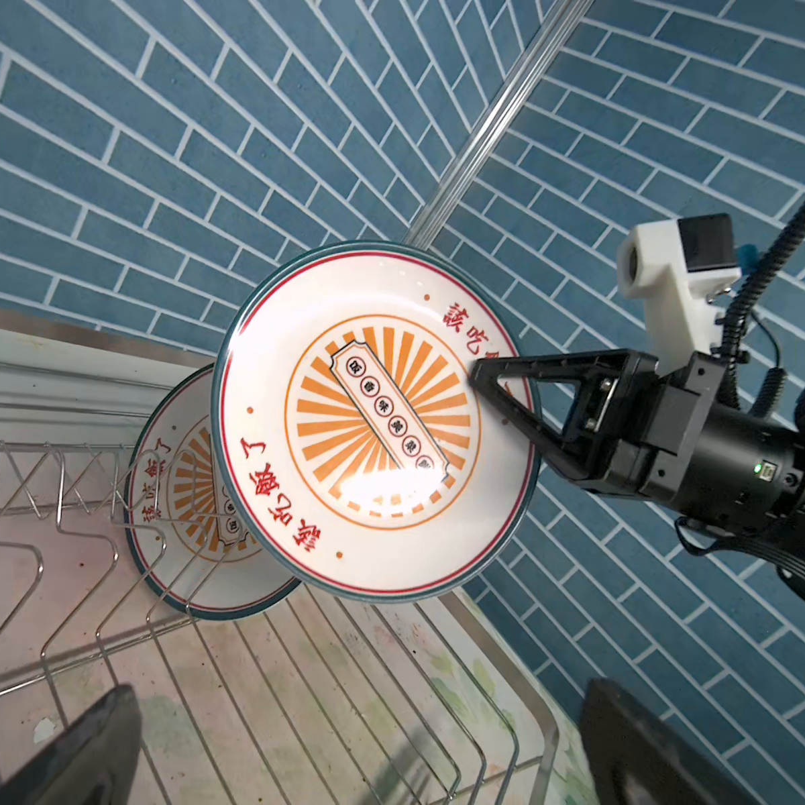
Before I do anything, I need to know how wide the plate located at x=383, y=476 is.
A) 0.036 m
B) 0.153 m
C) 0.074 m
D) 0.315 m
B

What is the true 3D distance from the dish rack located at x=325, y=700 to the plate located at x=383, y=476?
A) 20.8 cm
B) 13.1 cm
A

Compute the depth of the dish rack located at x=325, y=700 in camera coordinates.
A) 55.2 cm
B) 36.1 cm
B

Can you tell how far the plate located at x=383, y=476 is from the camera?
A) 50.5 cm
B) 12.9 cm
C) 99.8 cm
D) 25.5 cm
D

